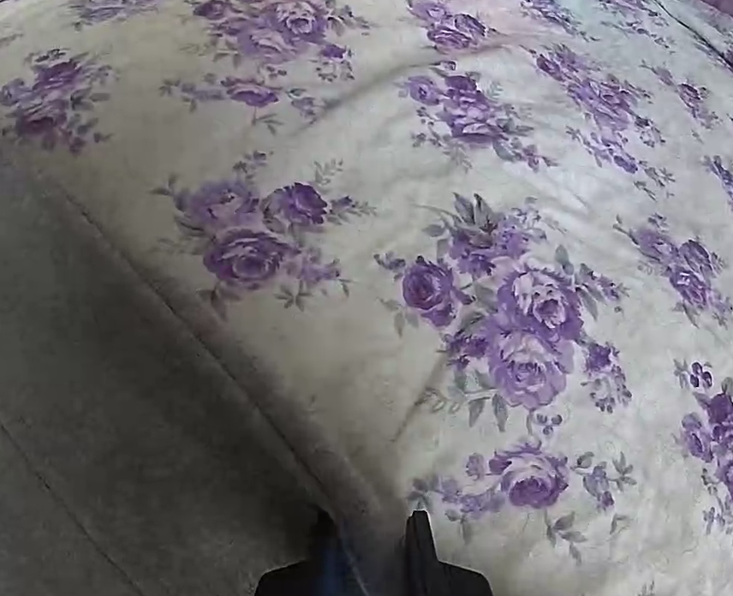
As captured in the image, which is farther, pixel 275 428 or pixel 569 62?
pixel 569 62

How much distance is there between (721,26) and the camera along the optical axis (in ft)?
1.13

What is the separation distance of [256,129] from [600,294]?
13.0cm

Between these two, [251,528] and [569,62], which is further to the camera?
[569,62]

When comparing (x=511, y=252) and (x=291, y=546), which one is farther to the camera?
(x=511, y=252)

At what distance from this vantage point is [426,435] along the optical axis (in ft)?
0.43

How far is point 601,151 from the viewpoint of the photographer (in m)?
0.21

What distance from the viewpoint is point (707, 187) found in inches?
8.96

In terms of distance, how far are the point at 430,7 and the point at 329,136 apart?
0.13 metres

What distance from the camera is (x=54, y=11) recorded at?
203 millimetres

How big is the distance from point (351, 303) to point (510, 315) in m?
0.05

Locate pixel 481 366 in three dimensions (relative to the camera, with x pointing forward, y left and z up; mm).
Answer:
(144, -32, -19)

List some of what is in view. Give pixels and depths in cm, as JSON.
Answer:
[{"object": "pant leg", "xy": [28, 456], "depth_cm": 10.4}]

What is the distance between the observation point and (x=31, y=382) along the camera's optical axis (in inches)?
4.50

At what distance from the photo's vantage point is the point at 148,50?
182 mm

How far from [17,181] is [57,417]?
87 millimetres

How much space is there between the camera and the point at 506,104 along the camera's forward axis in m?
0.21

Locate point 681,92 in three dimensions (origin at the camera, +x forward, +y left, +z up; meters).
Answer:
(0.274, -0.194, 0.140)
